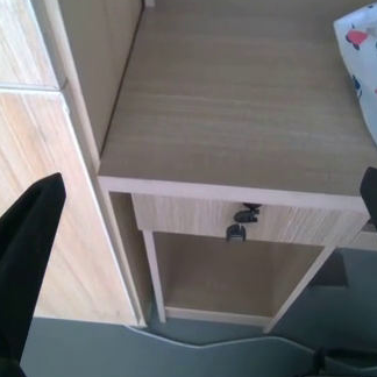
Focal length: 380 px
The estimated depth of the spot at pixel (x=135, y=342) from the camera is 984mm.
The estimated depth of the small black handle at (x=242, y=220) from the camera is 448mm.
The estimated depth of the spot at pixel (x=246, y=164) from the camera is 422mm.
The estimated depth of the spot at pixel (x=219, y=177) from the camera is 410mm.
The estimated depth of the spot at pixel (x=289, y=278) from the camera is 779mm.
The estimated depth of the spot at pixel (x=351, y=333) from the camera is 1014mm.
